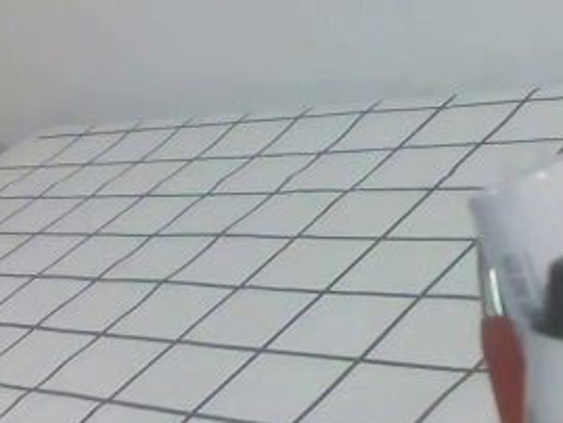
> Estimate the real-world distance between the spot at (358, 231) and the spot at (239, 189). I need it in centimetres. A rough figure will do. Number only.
12
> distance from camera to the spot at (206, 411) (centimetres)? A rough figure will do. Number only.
44
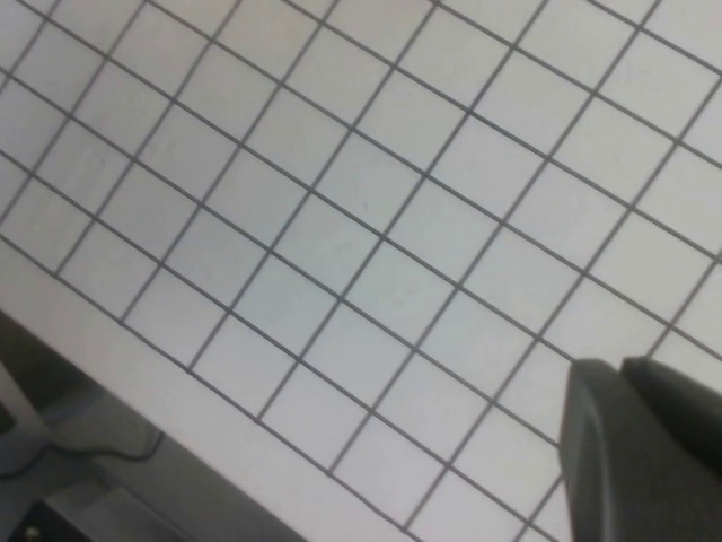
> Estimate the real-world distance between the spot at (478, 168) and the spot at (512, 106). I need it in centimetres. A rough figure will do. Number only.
4
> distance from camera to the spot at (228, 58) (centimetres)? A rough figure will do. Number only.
38
